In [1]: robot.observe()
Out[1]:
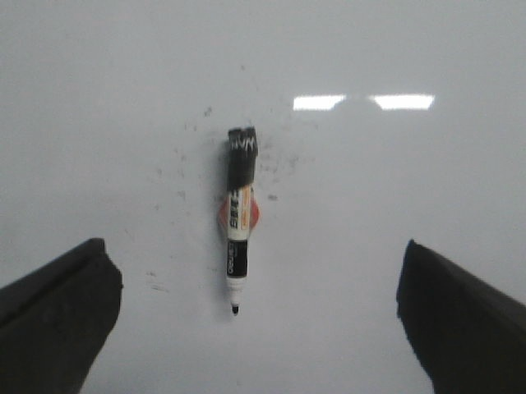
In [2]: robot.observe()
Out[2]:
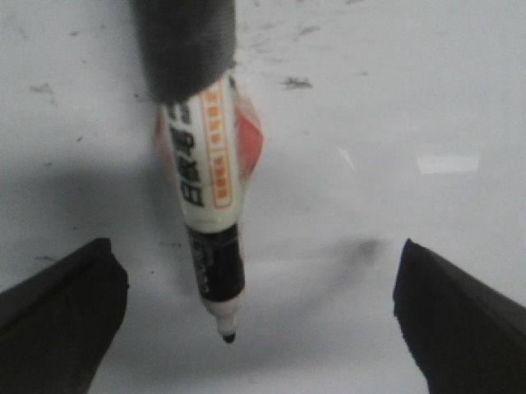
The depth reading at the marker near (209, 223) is 10.4 centimetres.
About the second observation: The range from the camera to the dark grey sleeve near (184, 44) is 7.8 centimetres.
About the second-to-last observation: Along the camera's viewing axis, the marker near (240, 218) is 28.4 centimetres out.
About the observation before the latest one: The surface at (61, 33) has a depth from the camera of 28.9 centimetres.
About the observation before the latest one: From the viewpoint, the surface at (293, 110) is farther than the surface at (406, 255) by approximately 19.2 centimetres.
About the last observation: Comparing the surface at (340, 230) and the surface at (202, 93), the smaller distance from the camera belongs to the surface at (202, 93).
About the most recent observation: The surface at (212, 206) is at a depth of 10.1 centimetres.
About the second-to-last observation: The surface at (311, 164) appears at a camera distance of 30.7 centimetres.
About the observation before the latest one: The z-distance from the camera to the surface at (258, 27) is 28.9 centimetres.
